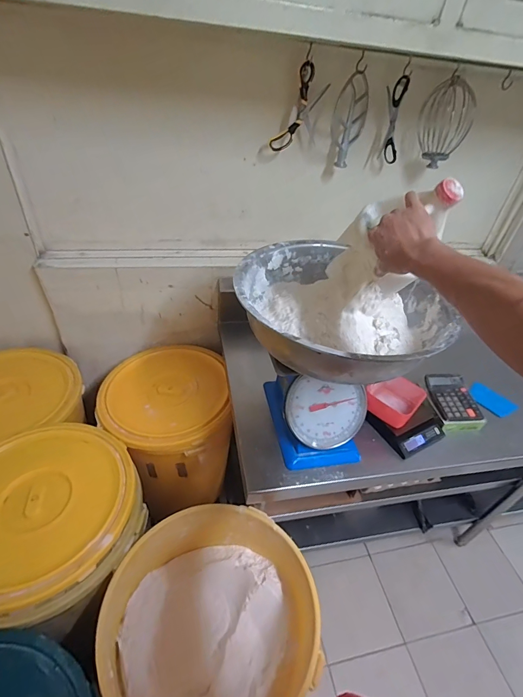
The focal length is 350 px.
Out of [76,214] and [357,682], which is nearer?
[76,214]

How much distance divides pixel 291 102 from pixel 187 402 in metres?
0.888

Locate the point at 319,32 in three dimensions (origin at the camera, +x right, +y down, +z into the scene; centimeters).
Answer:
(10.6, -58.1, 64.9)

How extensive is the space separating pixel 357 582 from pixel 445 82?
5.440ft

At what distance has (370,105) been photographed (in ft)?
3.230

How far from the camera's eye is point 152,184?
102.0 cm

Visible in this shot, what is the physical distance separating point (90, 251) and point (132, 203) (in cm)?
20.6

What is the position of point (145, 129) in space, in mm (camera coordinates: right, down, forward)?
(-305, -576, 930)

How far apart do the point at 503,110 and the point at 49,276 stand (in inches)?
56.48

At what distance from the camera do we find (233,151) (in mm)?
1006

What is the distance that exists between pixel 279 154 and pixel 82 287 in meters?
0.714

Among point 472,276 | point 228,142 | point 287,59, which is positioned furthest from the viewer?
point 228,142

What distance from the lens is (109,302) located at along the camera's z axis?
1156 mm

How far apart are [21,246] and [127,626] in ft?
3.384

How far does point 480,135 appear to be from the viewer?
1096mm

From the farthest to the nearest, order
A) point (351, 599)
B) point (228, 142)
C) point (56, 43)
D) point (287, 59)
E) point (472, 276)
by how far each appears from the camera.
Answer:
point (351, 599) → point (228, 142) → point (287, 59) → point (56, 43) → point (472, 276)

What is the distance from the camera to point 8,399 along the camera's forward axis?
106.9 centimetres

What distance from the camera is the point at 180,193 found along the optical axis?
41.54 inches

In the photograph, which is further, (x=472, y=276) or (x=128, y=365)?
(x=128, y=365)

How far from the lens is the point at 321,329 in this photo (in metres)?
0.678

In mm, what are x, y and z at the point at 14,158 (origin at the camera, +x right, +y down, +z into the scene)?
(-626, -483, 897)

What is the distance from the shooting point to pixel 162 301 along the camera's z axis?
1190mm

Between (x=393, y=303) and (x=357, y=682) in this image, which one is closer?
(x=393, y=303)
